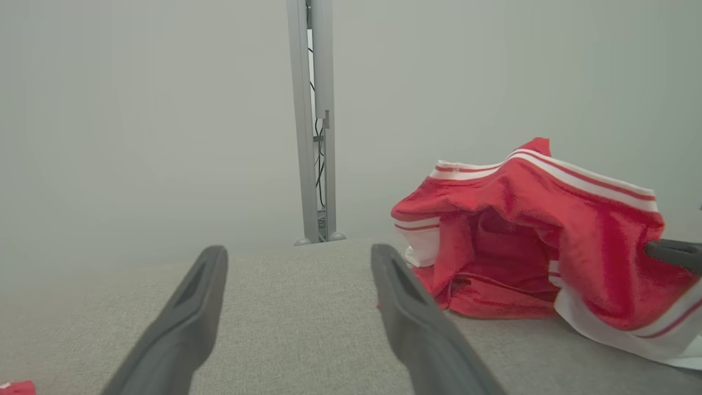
| d_depth(the surface at (142, 78), the surface at (76, 315)) (cm) | 26.7 |
| depth to the surface at (6, 199) (cm) | 57.2 |
| the surface at (375, 94) depth (cm) | 70.3 |
| est. distance the surface at (375, 94) to the surface at (195, 130) (cm) | 33.9 |
